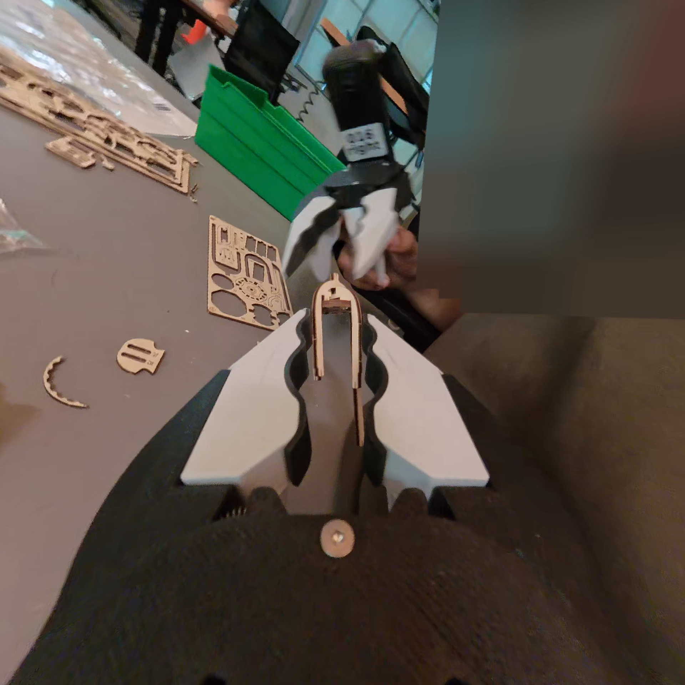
1. Figure out whether point (607,577) or the green bin at (255,144) is nearer the camera.
Point (607,577)
2. Length of the straight line joining the green bin at (255,144) and the punched wooden sheet at (244,274)?
10.2 inches
3. i need the depth for point (638,391)
6.7 inches
4. How far does the grey bench at (111,259) lie from the point of view of this shot?
8.5 inches
5. How much distance separates the camera from the grey table at (111,296)?
7.8 inches
6. How far off is the punched wooden sheet at (244,274) from whoever took this picture?
12.1 inches
